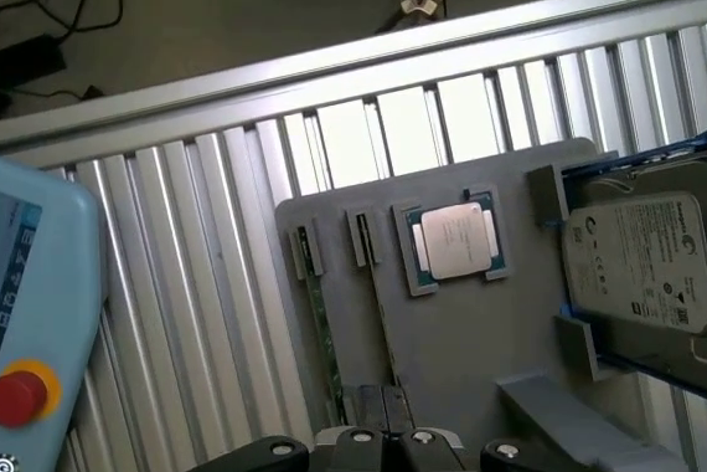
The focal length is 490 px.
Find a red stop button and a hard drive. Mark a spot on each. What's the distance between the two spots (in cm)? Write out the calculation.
Red stop button: pixel (14, 398), depth ≈ 26.6 cm
Hard drive: pixel (651, 229), depth ≈ 21.5 cm
Difference in the image plane ≈ 33.1 cm
Depth difference = 26.6 - 21.5 = 5.1 cm
Total distance = √(difference in the image plane² + depth difference²) = √(33.1² + 5.1²) = 33.5 cm
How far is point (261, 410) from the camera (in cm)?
32.3
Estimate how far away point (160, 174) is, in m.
0.32
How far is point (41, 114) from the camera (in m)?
0.31
